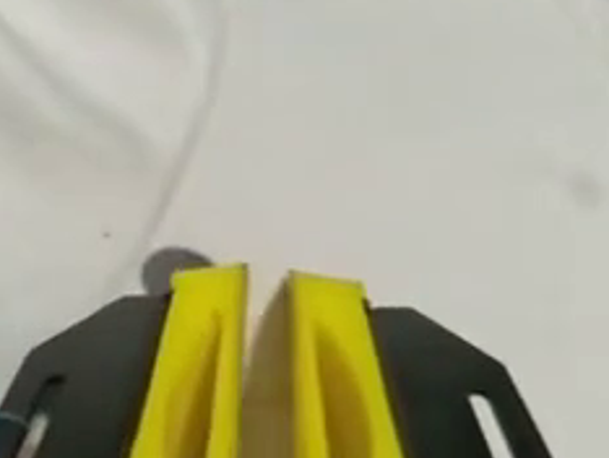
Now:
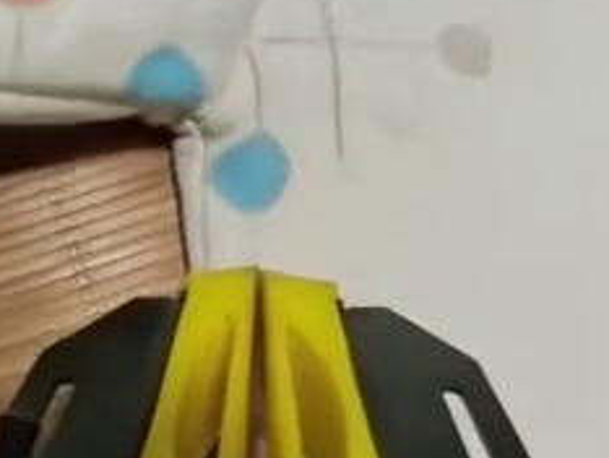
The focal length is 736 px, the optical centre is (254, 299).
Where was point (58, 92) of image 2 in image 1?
out of view
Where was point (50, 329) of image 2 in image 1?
out of view
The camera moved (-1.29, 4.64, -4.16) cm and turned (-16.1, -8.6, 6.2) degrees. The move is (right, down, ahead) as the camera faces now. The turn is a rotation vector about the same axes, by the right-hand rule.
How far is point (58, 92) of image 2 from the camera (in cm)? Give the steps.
Same point in image 1: out of view, so can't triangulate
Depth by eye ≈ 17.7 cm
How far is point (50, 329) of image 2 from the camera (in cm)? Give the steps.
Same point in image 1: out of view, so can't triangulate
Depth by eye ≈ 19.6 cm
